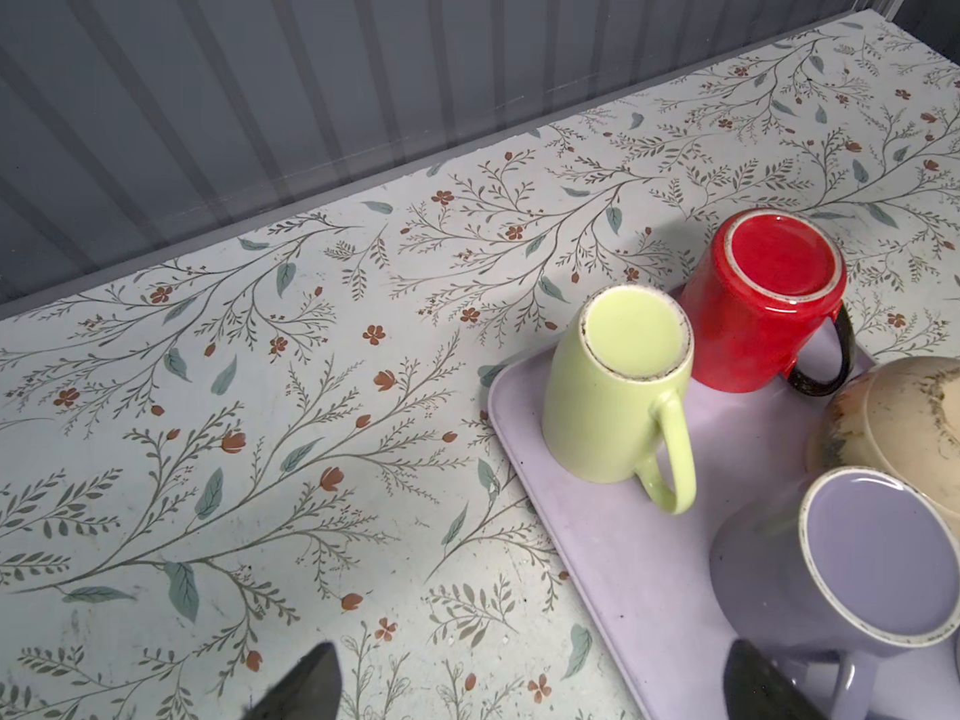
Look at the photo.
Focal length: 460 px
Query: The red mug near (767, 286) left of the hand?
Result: no
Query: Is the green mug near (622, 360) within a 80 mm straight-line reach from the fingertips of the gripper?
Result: no
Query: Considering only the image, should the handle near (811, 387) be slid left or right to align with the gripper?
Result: left
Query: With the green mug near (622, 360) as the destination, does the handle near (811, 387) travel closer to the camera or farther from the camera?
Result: closer
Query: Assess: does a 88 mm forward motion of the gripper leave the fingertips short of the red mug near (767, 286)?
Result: yes
